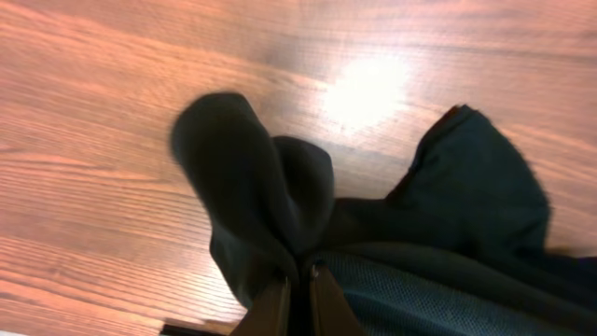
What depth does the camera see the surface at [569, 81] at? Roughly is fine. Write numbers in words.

thirty-six centimetres

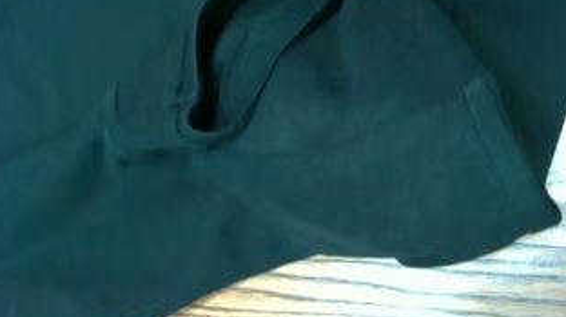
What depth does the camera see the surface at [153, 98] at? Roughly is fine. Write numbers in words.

twenty-seven centimetres

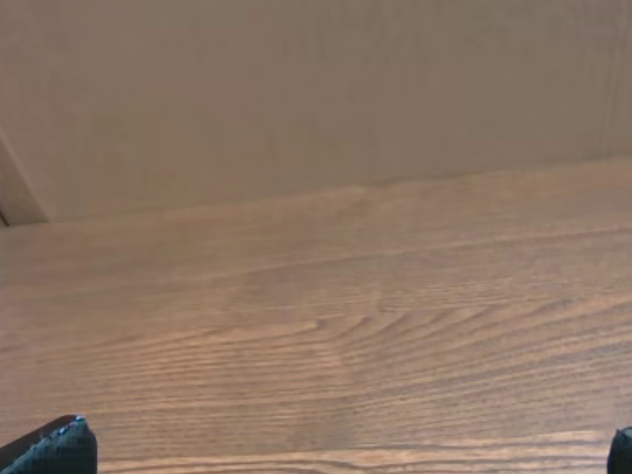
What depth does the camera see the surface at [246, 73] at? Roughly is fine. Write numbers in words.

fifty-six centimetres

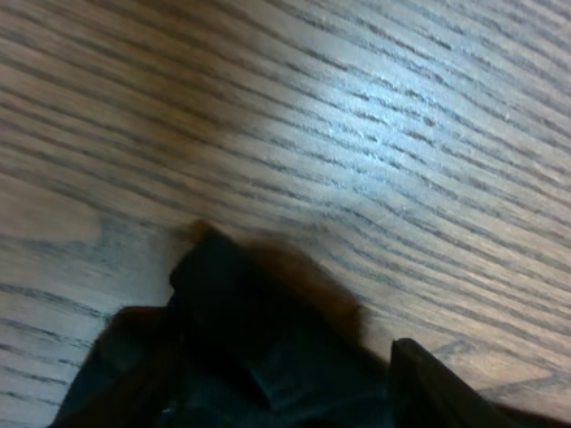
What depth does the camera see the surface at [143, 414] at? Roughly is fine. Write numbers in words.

seven centimetres

